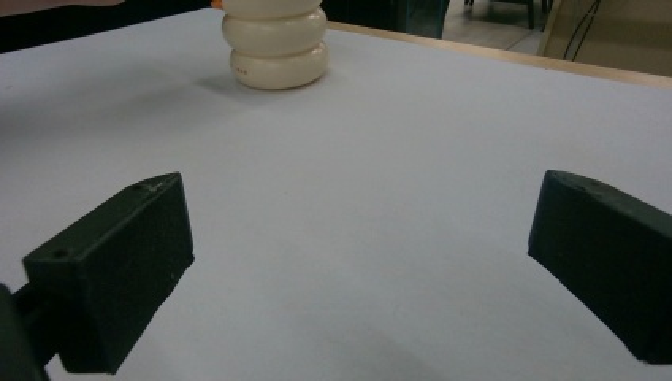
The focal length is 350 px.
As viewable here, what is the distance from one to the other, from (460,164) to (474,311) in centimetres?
11.2

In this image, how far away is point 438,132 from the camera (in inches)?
10.43

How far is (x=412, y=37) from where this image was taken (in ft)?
1.724

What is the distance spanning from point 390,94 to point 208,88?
7.32 inches

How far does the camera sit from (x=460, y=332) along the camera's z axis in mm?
140

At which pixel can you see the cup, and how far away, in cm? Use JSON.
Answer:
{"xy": [278, 48], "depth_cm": 31.2}

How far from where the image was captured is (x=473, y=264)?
0.167 metres

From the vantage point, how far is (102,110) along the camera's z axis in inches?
12.75

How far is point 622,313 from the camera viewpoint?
0.068 m

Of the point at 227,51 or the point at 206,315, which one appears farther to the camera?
the point at 227,51

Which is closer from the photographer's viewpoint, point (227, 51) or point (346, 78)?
point (346, 78)

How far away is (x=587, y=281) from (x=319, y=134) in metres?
0.218

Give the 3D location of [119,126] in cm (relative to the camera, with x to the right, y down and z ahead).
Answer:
(-18.8, -5.6, 29.8)

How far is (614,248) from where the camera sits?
68 mm

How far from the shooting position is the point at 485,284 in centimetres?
15.7

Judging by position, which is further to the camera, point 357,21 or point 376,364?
point 357,21

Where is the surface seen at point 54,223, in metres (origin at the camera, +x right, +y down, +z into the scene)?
(-0.168, 0.020, 0.205)

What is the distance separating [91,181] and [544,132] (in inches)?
12.90
